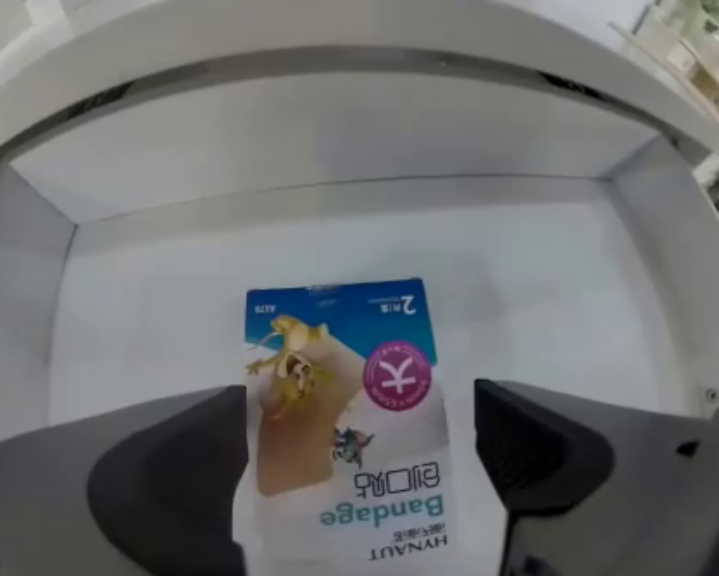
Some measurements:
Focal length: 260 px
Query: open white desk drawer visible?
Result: Yes.
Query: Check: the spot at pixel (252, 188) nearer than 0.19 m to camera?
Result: Yes.
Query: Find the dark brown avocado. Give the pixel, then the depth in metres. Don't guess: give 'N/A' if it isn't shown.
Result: N/A
